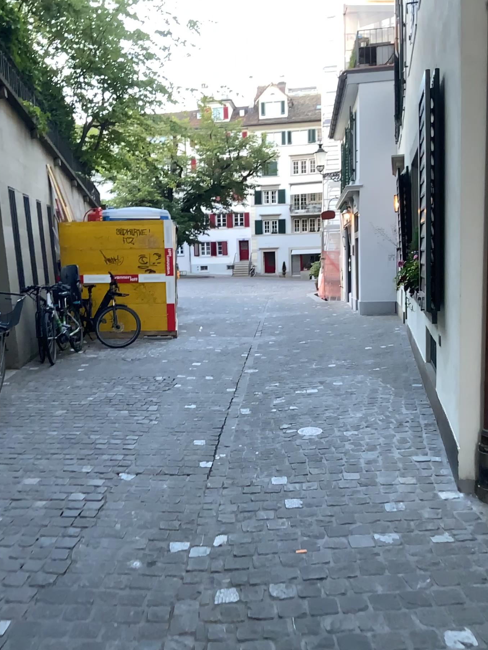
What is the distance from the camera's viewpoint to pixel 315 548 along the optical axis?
102 inches

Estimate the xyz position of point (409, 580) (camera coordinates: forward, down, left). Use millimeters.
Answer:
(2279, 1005, -651)

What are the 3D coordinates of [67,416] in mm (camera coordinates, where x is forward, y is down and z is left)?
(4885, 771, 1496)

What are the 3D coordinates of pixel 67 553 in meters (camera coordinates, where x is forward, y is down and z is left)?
(2.59, 1.02, 0.79)

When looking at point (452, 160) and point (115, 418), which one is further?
point (115, 418)

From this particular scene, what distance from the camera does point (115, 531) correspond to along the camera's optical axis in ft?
9.23

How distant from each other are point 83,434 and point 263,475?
1598mm

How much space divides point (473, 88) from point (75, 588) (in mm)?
2891

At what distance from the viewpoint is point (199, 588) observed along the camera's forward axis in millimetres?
2319

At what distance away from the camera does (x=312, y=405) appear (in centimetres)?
501

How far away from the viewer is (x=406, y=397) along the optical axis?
5.00 metres

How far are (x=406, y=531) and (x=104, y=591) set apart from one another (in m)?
1.35

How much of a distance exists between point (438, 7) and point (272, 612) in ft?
11.7

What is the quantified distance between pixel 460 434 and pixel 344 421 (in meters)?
1.50

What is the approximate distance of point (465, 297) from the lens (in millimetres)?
2865

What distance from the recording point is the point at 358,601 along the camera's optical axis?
216cm

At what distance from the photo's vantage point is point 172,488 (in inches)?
132

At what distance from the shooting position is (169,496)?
324 centimetres

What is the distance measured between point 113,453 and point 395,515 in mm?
1993
